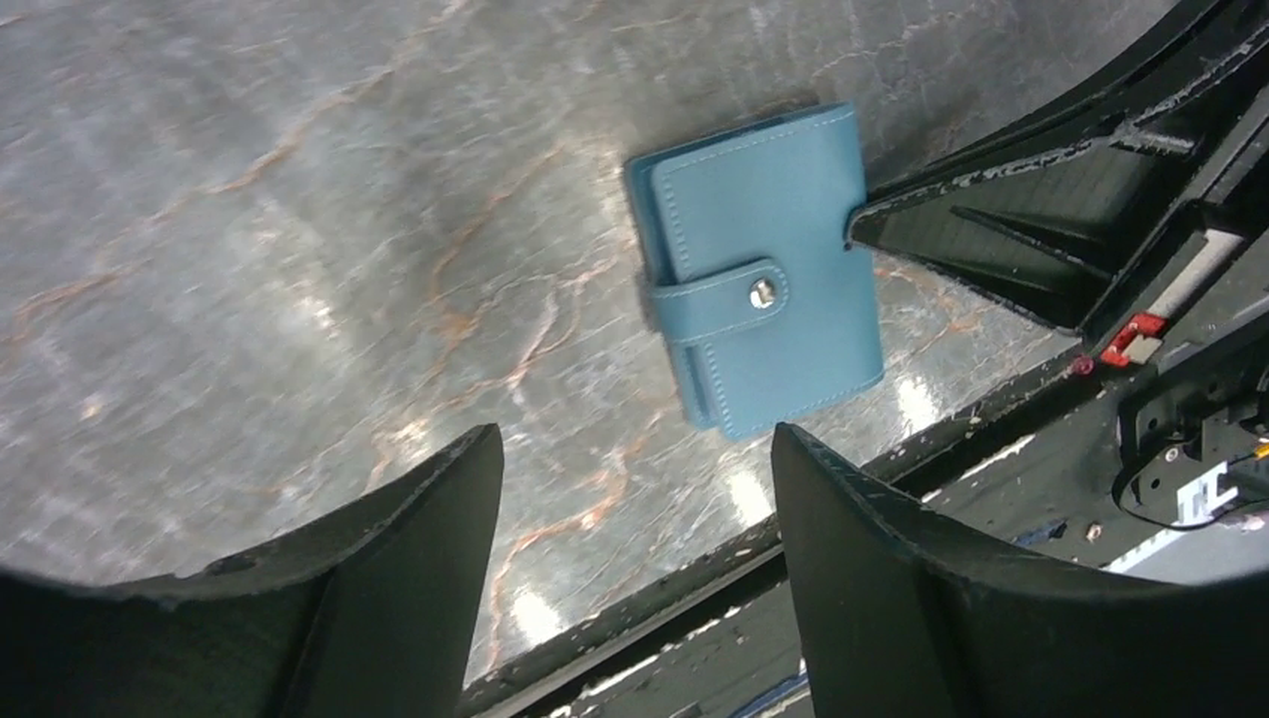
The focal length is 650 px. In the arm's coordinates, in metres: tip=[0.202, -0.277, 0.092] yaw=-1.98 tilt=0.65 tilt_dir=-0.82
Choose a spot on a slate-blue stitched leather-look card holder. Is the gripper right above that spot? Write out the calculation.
Slate-blue stitched leather-look card holder: at (747, 195)
Where the gripper would land: (567, 348)
Offset right in the image ~ 0.058 m
Offset up in the image ~ 0.051 m
Image right, in the arm's axes = (cos(yaw), sin(yaw)) = (cos(-1.98), sin(-1.98)) = (-0.398, -0.917)
Image up, in the arm's axes = (-sin(yaw), cos(yaw)) = (0.917, -0.398)
Move = offset right * image right + offset up * image up = 0.058 * (-0.398, -0.917) + 0.051 * (0.917, -0.398) = (0.024, -0.073) m
New position = tip + move = (0.202, -0.277) + (0.024, -0.073) = (0.226, -0.350) m
Length of the move = sqrt(0.024**2 + (-0.073)**2) = 0.077 m
Lined up (within 0.02 m)? 0.077 >= 0.02, so no
